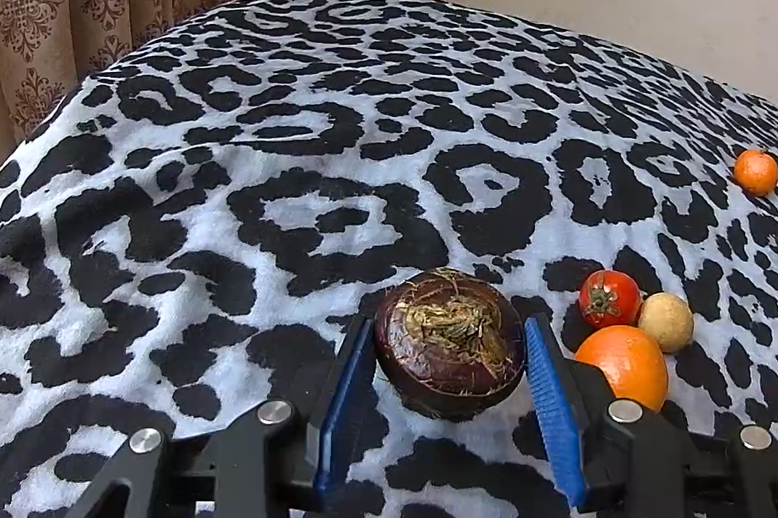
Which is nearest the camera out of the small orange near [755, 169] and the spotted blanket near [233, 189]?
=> the spotted blanket
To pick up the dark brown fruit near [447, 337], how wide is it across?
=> 3.8 centimeters
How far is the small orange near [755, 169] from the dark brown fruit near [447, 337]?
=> 30.1 centimeters
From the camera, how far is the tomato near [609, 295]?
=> 17.4 centimeters
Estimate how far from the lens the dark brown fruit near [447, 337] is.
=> 10.9 centimeters
